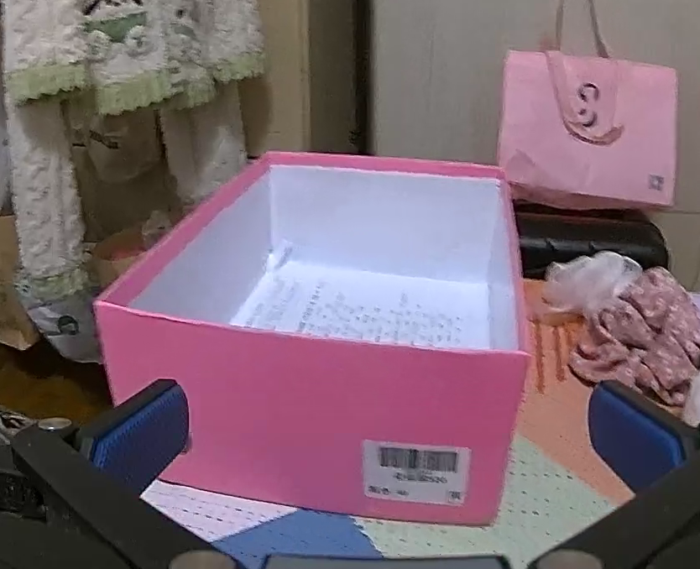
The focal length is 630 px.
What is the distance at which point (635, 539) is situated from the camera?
0.208ft

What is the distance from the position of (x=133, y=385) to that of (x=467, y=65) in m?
0.985

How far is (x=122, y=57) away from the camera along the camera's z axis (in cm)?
92.3

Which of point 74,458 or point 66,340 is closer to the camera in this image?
point 74,458

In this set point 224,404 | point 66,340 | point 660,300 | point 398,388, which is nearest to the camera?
point 398,388

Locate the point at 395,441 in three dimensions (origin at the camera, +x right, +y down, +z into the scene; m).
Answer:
(0.021, 0.073, 0.285)

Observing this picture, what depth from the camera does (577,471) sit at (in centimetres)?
33.8

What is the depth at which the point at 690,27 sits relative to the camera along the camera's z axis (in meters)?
0.986

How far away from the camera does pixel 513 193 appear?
1.066 meters

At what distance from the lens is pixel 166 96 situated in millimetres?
996

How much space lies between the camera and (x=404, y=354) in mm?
262

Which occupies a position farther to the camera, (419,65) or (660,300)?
(419,65)

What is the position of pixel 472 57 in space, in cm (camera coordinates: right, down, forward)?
(22.8, -42.2, 110.0)

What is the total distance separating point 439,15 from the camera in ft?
3.542

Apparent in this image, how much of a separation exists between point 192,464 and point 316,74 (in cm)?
113.6

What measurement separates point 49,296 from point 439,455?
900 millimetres

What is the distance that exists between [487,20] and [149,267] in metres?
0.943
